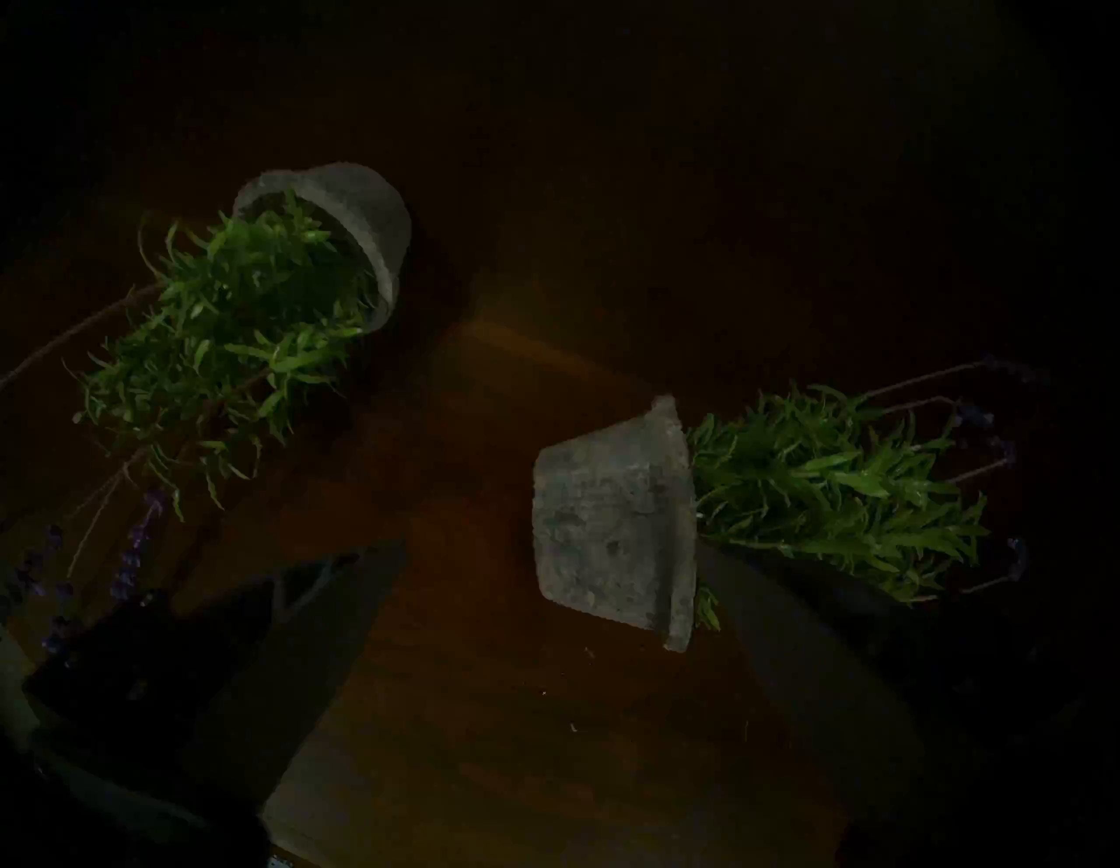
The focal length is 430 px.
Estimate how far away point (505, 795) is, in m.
0.148
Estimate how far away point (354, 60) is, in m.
0.178
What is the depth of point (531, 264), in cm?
24.6
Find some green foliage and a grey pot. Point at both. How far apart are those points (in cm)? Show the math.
Green foliage: pixel (254, 317), depth ~ 16.2 cm
Grey pot: pixel (612, 489), depth ~ 14.4 cm
Offset across the image ~ 15.8 cm
Depth offset = 16.2 - 14.4 = 1.8 cm
Total distance = sqrt(offset across the image**2 + depth offset**2) = sqrt(15.8**2 + 1.8**2) = 15.9 cm
